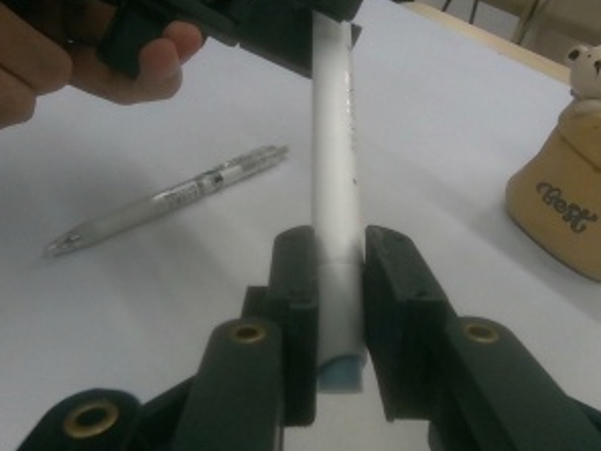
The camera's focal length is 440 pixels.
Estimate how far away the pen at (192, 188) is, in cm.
24.5
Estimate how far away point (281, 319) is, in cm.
6.9
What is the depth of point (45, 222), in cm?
22.7
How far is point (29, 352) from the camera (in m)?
0.177
